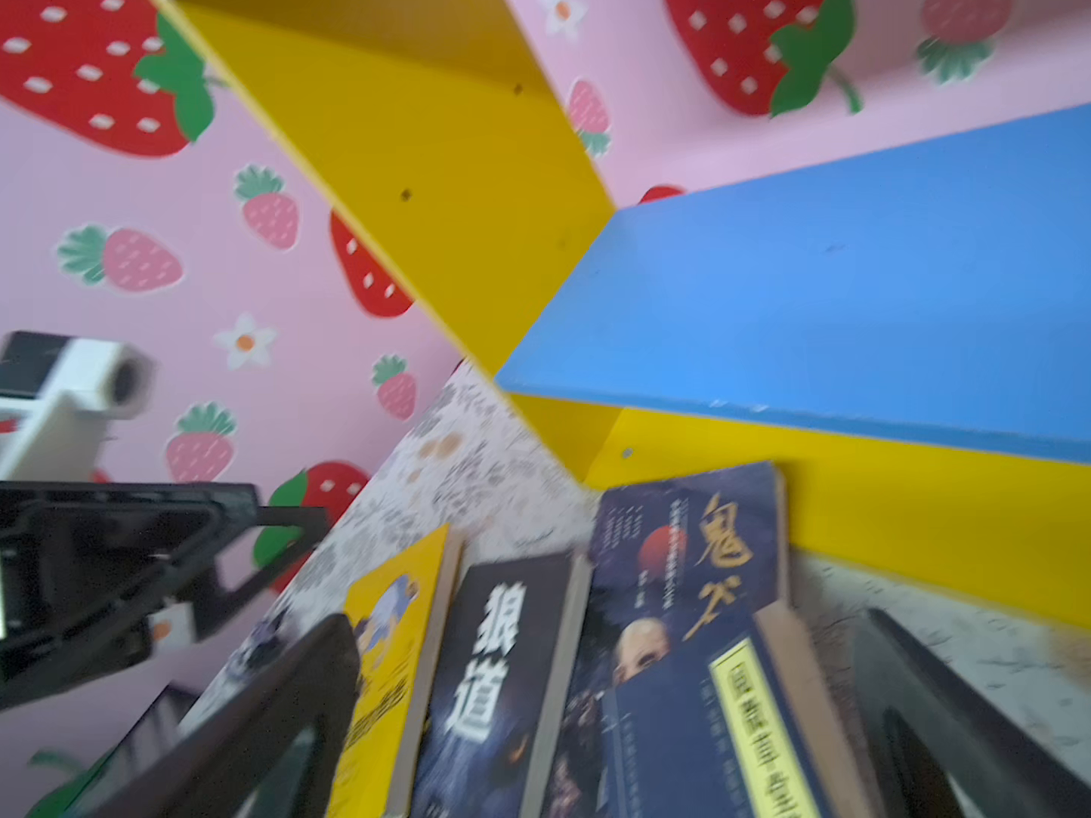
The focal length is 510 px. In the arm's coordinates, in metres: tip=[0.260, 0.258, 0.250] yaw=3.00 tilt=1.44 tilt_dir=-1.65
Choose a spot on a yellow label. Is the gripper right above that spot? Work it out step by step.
Yellow label: at (777, 788)
Spot straight below the gripper: (757, 804)
Error right in the picture ~ -0.012 m (measured parallel to the ground, though from here the point appears right of the landing spot)
Error up in the picture ~ 0.027 m
Picture right, in the arm's axes = (cos(yaw), sin(yaw)) = (cos(3.00), sin(3.00)) = (-0.990, 0.141)
Picture up, in the arm's axes = (-sin(yaw), cos(yaw)) = (-0.141, -0.990)
Move = error right * picture right + error up * picture up = -0.012 * (-0.990, 0.141) + 0.027 * (-0.141, -0.990) = (0.008, -0.028) m
Goal = tip + move = (0.260, 0.258) + (0.008, -0.028) = (0.268, 0.230) m
Distance to move = sqrt(0.008**2 + (-0.028)**2) = 0.029 m
Lined up (within 0.02 m)? 0.029 >= 0.02, so no
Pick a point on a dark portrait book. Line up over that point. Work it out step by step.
Dark portrait book: at (510, 643)
Spot straight below the gripper: (757, 804)
Error right in the picture ~ -0.181 m
Error up in the picture ~ 0.137 m
Picture right, in the arm's axes = (cos(yaw), sin(yaw)) = (cos(3.00), sin(3.00)) = (-0.990, 0.141)
Picture up, in the arm's axes = (-sin(yaw), cos(yaw)) = (-0.141, -0.990)
Move = error right * picture right + error up * picture up = -0.181 * (-0.990, 0.141) + 0.137 * (-0.141, -0.990) = (0.160, -0.161) m
Goal = tip + move = (0.260, 0.258) + (0.160, -0.161) = (0.420, 0.097) m
Distance to move = sqrt(0.160**2 + (-0.161)**2) = 0.227 m
Already lined up (within 0.02 m)? 0.227 >= 0.02, so no
